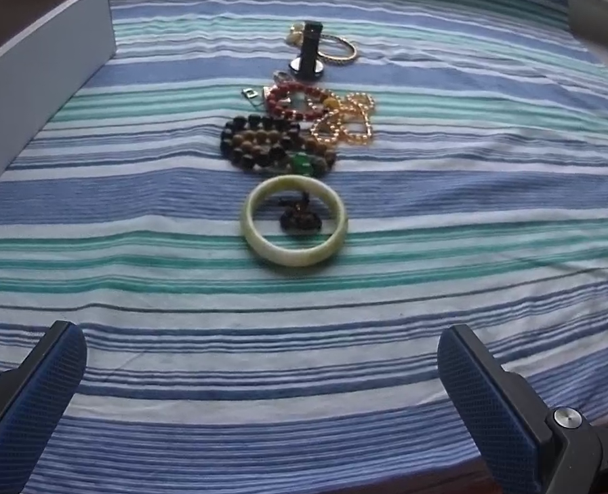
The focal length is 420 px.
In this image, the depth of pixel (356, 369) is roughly twenty-four centimetres.
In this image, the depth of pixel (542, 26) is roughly seventy-two centimetres.
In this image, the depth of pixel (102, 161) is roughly thirty-three centimetres.
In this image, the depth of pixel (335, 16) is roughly fifty-seven centimetres.
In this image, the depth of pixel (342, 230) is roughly twenty-nine centimetres.
